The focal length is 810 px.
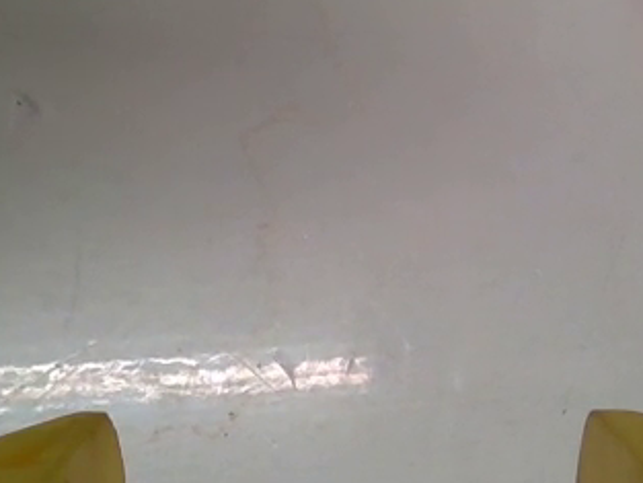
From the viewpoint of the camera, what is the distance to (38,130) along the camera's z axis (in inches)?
5.24

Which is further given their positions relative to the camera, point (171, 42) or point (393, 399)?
point (393, 399)

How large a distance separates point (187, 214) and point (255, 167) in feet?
0.05

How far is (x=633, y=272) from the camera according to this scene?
215 millimetres

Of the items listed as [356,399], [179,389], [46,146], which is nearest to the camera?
[46,146]

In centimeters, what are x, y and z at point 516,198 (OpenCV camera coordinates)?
(4.6, -1.0, 18.8)

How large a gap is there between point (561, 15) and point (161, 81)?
3.76 inches

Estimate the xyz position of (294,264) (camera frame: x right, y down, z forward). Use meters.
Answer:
(-0.005, 0.004, 0.164)

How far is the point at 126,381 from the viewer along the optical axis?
0.15 m

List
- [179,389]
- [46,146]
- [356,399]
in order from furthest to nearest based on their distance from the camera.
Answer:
1. [356,399]
2. [179,389]
3. [46,146]

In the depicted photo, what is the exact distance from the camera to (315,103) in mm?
156

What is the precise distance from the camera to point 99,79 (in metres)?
0.14

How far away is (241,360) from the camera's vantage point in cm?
16.4

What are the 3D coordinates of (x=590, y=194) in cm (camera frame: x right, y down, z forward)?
(6.7, -1.2, 20.0)

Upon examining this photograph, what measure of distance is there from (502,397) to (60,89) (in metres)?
0.13

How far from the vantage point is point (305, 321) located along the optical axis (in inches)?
6.64

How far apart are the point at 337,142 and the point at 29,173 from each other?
5.9 cm

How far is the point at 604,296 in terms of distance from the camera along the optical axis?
0.21m

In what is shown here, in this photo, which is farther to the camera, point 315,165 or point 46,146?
point 315,165

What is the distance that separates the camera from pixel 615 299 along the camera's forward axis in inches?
8.42

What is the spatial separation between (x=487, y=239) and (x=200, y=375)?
0.237 feet

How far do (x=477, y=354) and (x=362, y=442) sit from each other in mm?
34

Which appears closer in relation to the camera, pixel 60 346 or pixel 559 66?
pixel 60 346
